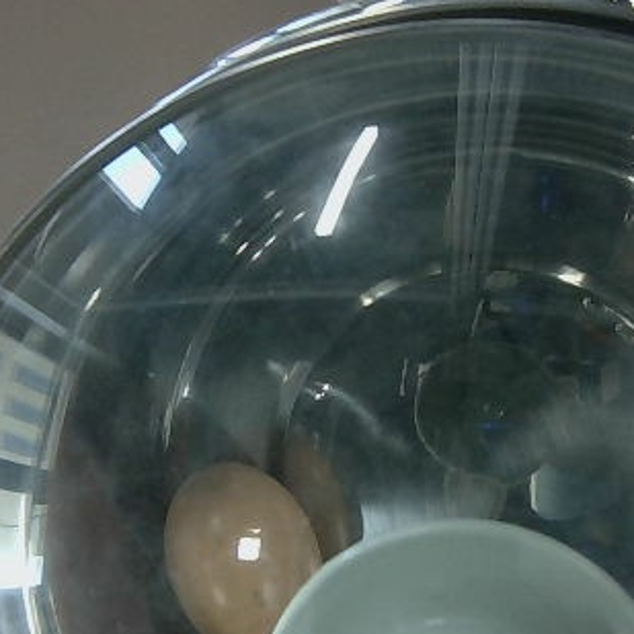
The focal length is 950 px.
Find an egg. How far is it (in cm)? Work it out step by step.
Location: (241, 538)
Edges: (190, 619), (277, 482)
Size in pixels = √((277 − 190)² + (619 − 482)²) = 162 px
Real size ≈ 4.3 cm
Depth = focal length × real size / size in pixels = 950 × 4.3 / 162 = 25.2 cm
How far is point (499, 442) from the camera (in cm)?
28.2
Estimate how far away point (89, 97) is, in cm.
32.3
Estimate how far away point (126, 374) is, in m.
0.224
